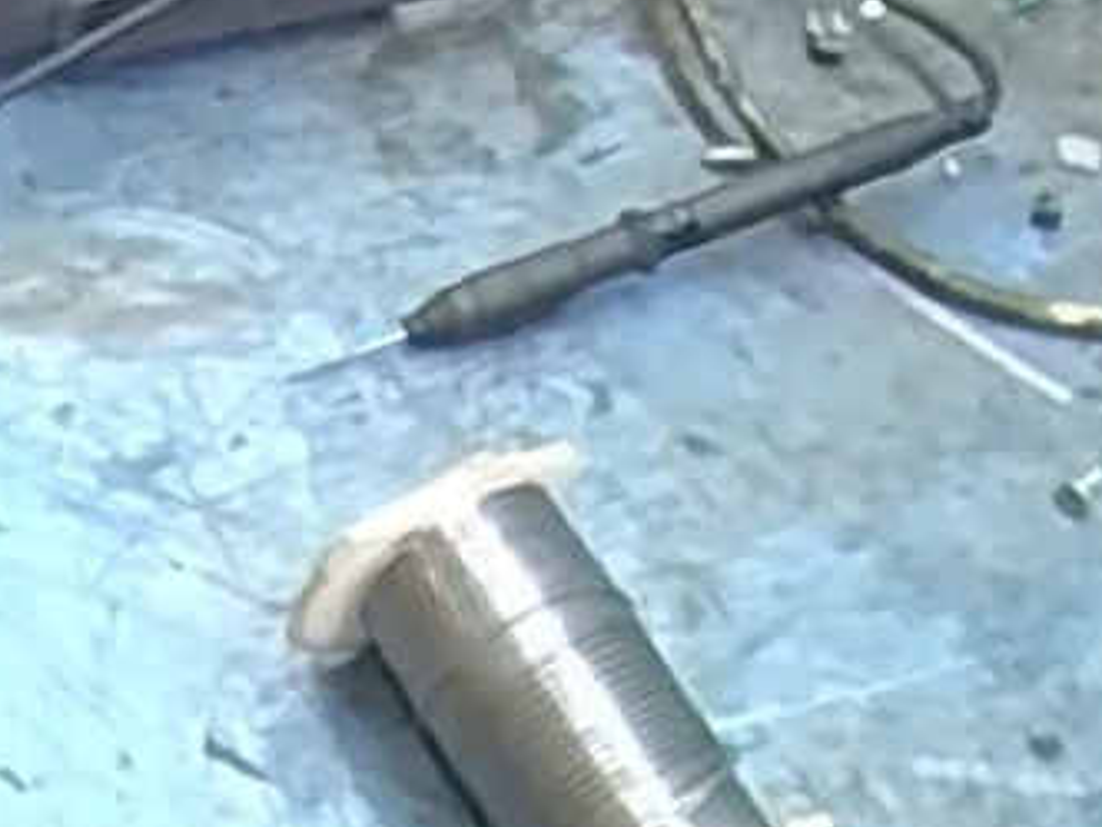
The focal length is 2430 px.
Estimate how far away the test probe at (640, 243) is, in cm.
38.3
